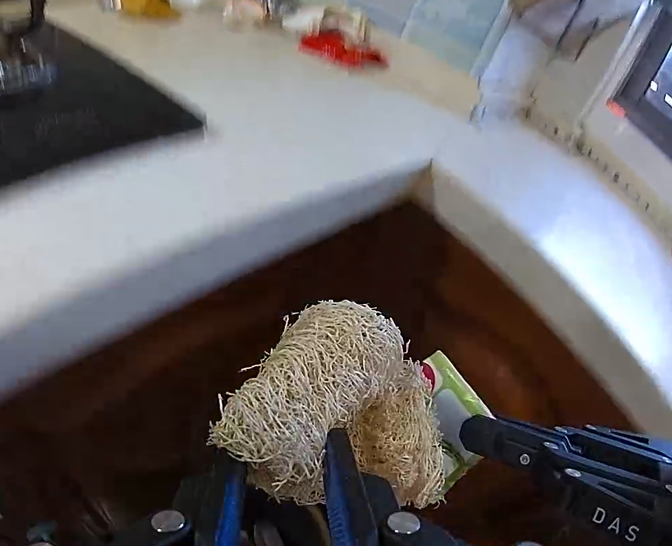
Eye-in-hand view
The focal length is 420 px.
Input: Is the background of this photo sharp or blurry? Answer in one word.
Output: Blurry
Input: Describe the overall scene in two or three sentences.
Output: A gripper holds a tan, fibrous, curved item in front of dark brown cabinetry. Behind it, a pale countertop turns a corner, with a black cooktop on the left and a few small items near the tiled wall. A second black gripper arm comes in from the right, by a green and white packet.
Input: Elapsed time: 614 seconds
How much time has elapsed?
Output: 614 seconds
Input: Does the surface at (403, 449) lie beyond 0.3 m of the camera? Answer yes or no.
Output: no
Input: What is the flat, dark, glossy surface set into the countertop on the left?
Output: It is a black cooktop.
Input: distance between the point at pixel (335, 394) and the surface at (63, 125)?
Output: approximately 0.211 m
